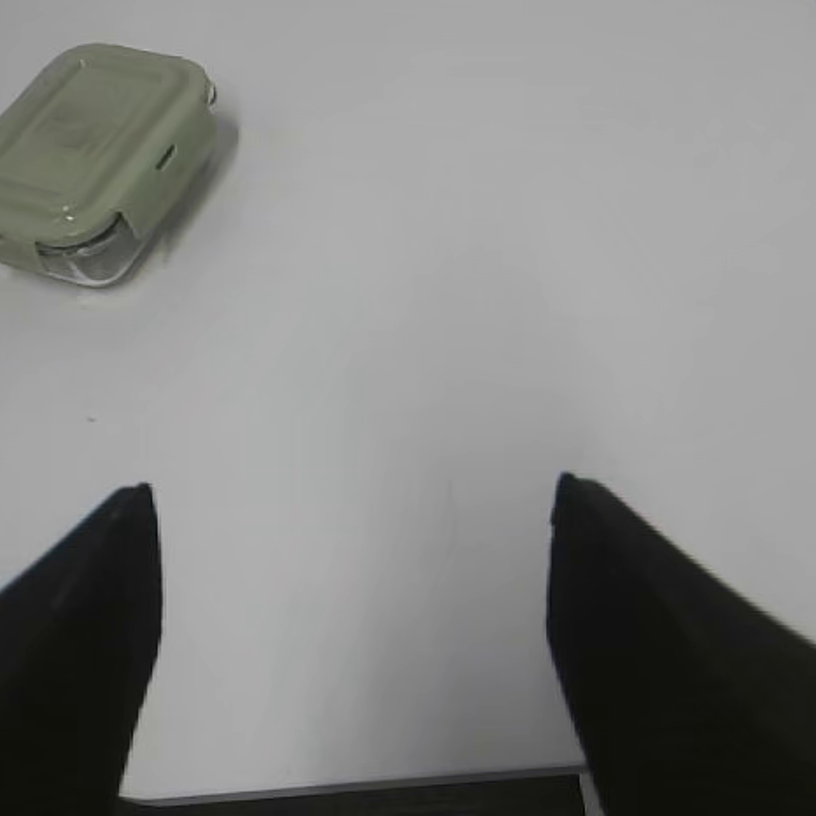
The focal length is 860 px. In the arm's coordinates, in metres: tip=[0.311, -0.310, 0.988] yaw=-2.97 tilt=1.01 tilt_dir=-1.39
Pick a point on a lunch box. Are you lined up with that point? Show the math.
Lunch box: at (84, 149)
Where the gripper would land if it went straight down: (356, 779)
Gap right in the picture ≈ -0.125 m
Gap up in the picture ≈ 0.274 m
Picture right, in the arm's axes = (cos(yaw), sin(yaw)) = (cos(-2.97), sin(-2.97)) = (-0.985, -0.171)
Picture up, in the arm's axes = (-sin(yaw), cos(yaw)) = (0.171, -0.985)
Move = gap right × picture right + gap up × picture up = -0.125 × (-0.985, -0.171) + 0.274 × (0.171, -0.985) = (0.170, -0.249) m
Target = tip + move = (0.311, -0.310) + (0.170, -0.249) = (0.481, -0.559) m
Length of the move = √(0.170² + (-0.249)²) = 0.301 m
Lined up (within 0.02 m)? 0.301 ≥ 0.02, so no
